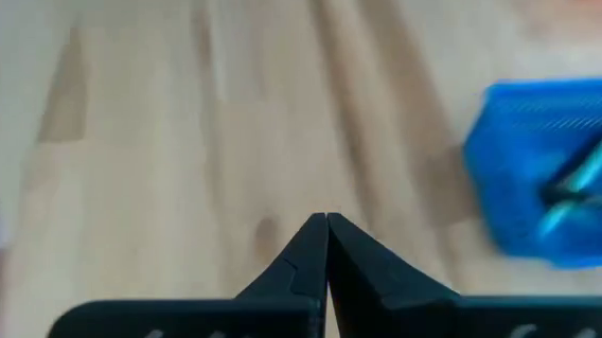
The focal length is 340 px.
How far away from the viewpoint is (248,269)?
8.49 inches

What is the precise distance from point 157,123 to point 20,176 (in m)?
0.094

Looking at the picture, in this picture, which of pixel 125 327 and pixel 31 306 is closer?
pixel 125 327

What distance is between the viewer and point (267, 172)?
24.2 centimetres

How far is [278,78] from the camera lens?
274 mm

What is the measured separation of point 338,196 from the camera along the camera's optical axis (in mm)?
240

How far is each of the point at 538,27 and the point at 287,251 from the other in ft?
1.216

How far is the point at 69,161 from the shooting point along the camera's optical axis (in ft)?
0.758

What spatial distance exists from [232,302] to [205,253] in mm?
193

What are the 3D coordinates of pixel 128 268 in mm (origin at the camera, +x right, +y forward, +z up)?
(-106, 208, -61)

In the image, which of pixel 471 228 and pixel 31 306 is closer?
pixel 31 306

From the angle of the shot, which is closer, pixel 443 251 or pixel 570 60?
pixel 443 251

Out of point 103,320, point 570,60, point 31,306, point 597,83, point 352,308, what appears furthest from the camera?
point 570,60

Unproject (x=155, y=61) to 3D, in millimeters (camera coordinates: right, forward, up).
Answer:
(-116, 269, 85)

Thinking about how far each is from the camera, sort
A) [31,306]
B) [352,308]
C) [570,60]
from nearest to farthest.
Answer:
[352,308] → [31,306] → [570,60]

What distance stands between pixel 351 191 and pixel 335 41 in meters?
0.135

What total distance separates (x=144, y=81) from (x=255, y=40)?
0.312 ft

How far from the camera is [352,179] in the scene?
0.246m

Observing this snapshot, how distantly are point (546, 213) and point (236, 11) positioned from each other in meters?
0.289

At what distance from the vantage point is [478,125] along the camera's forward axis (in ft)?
0.745

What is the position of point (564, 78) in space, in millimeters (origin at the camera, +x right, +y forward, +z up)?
(232, 303, 80)

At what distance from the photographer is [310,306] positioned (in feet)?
0.118

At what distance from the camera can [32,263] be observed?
204mm
